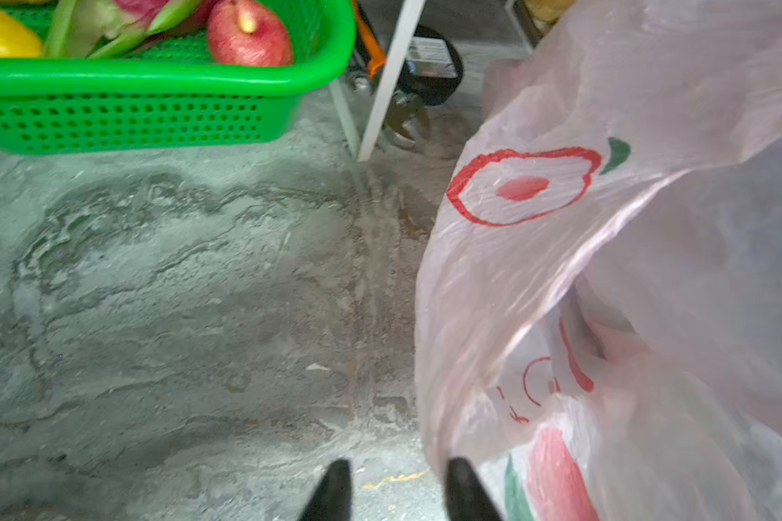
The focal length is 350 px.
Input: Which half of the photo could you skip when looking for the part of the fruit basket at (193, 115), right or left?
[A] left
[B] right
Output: [B] right
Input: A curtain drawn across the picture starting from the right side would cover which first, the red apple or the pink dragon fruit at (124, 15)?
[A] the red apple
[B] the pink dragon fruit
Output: [A] the red apple
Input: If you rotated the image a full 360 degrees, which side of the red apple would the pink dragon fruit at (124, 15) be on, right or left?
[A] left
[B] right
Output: [A] left
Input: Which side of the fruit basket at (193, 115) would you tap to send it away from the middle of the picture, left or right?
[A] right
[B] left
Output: [A] right
